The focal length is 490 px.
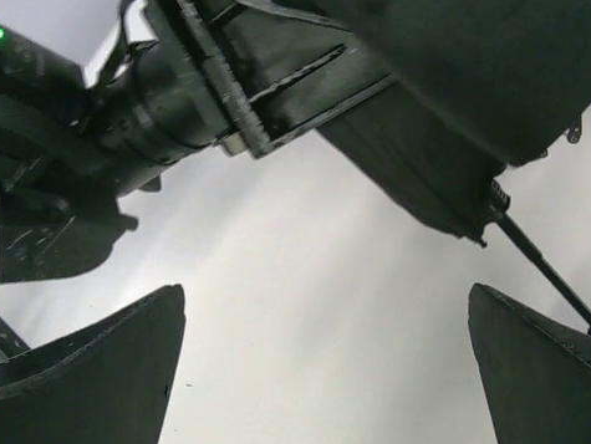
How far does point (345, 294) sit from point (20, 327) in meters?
0.416

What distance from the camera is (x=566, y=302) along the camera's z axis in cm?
36.1

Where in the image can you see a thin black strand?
(540, 269)

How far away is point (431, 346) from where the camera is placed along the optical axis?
0.393m

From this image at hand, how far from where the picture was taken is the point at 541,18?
0.156m

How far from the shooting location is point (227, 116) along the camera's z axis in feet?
0.730

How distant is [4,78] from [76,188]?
69 millimetres

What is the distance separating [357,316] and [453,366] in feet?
0.305

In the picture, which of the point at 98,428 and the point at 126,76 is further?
the point at 126,76

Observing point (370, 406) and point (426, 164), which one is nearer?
point (426, 164)

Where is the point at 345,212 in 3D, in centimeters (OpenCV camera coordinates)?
(4.9, -0.9, 47.5)

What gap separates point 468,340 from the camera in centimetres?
38.2

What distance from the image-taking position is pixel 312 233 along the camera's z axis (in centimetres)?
48.2

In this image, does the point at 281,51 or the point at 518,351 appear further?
the point at 281,51

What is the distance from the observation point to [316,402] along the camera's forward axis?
41.7 cm

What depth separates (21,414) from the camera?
7.3 centimetres

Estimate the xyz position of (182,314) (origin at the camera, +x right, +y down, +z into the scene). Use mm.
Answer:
(-35, 29, 153)

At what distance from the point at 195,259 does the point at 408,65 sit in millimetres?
400
